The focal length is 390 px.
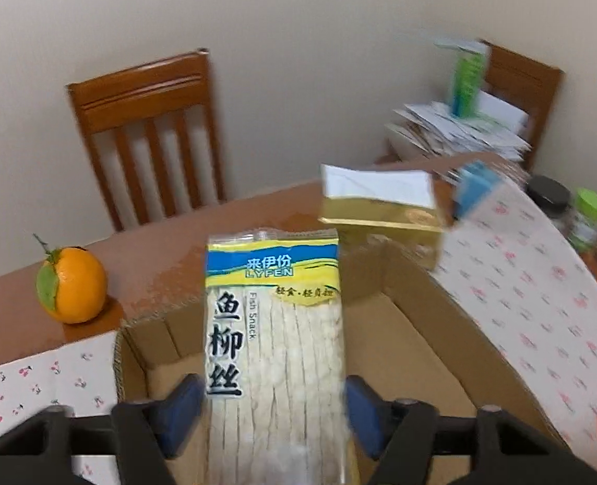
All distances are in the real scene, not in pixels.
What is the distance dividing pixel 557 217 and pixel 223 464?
0.466m

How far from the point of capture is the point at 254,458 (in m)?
0.123

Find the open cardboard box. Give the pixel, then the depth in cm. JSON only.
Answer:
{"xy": [422, 352], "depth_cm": 31.7}

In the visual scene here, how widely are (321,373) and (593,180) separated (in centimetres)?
126.5

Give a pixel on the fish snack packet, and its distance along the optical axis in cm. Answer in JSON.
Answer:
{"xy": [275, 336], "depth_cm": 15.5}

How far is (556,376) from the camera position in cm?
29.8

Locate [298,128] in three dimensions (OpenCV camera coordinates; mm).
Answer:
(3, -372, 1225)

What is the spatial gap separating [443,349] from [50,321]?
407 mm

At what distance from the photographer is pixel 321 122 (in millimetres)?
1243

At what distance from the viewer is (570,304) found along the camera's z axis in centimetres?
36.5

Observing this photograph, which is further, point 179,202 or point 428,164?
point 179,202

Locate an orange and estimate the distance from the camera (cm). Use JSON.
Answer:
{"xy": [71, 285], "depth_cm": 33.4}

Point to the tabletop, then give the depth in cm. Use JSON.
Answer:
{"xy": [535, 305], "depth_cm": 37.0}

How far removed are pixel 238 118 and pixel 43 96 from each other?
0.582 meters

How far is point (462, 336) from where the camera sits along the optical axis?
10.81 inches

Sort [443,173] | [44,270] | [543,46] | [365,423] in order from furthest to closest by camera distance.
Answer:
[543,46]
[443,173]
[44,270]
[365,423]

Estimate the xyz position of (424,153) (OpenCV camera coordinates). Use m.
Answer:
(0.379, -0.274, 1.115)

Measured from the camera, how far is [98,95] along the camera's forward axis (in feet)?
2.813

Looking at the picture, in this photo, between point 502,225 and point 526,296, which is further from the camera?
point 502,225

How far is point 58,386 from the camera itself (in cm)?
30.0

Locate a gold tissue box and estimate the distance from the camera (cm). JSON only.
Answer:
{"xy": [386, 212], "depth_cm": 40.2}

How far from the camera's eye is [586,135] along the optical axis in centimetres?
94.5
